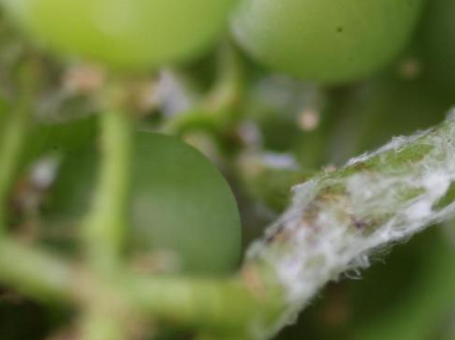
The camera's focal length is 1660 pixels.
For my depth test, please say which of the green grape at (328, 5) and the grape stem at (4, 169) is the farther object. green grape
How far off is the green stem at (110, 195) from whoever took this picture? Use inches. 4.1
